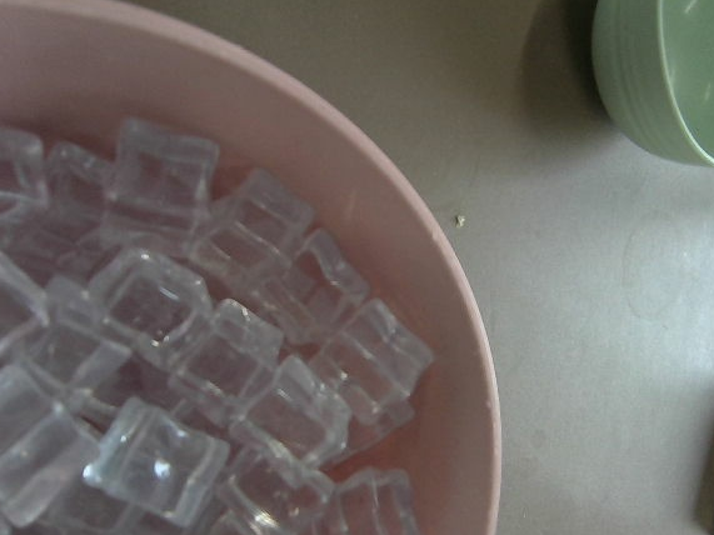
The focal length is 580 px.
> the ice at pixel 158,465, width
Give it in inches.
I'd say 0.8 inches.
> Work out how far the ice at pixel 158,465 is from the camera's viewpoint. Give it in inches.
5.5 inches from the camera.
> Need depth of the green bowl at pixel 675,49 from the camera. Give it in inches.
Maybe 13.0 inches.
